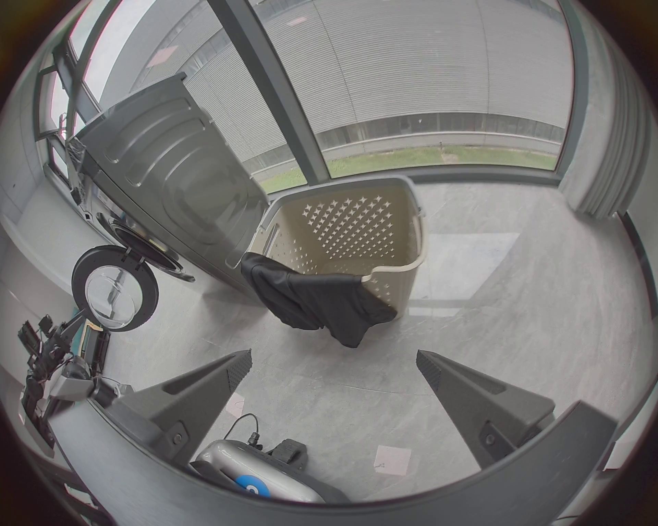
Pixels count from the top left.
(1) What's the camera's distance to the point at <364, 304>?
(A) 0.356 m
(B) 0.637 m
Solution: A
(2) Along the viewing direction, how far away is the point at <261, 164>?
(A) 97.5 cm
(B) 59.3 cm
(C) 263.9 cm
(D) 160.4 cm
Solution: A
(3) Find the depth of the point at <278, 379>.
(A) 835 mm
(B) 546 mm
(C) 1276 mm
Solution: B
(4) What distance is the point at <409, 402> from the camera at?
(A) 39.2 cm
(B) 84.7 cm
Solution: A
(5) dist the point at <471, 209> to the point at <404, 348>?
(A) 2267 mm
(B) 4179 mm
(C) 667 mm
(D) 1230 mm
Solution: C
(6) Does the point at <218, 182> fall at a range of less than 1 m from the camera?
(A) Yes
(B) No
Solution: A
